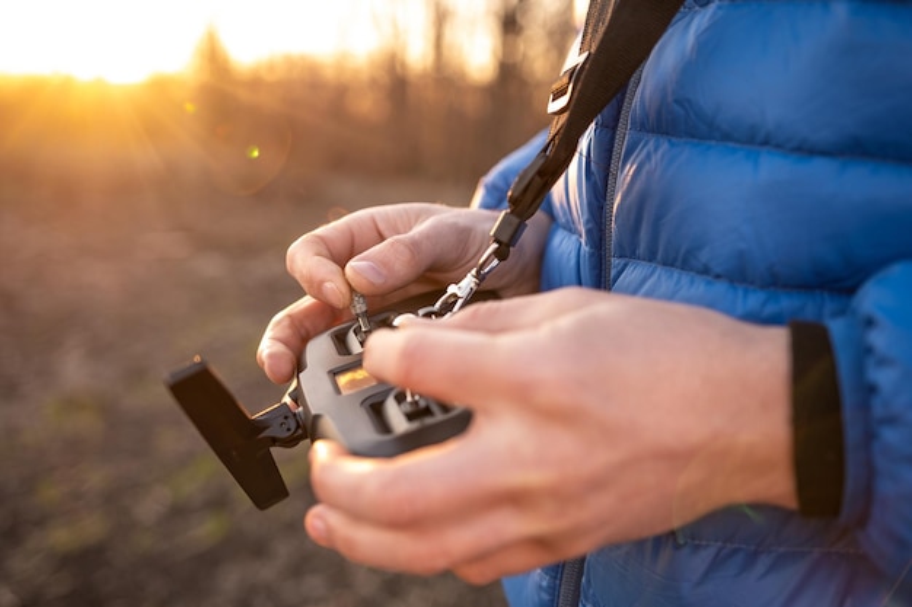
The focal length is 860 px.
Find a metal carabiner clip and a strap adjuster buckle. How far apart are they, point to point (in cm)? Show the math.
Metal carabiner clip: pixel (465, 286), depth ≈ 37.9 cm
Strap adjuster buckle: pixel (565, 86), depth ≈ 36.8 cm
Gap across the image ≈ 9.5 cm
Depth gap = 37.9 - 36.8 = 1.1 cm
Straight-line distance = √(gap across the image² + depth gap²) = √(9.5² + 1.1²) = 9.6 cm
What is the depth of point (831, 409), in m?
0.261
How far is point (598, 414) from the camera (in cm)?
24.8
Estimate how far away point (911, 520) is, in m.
0.261
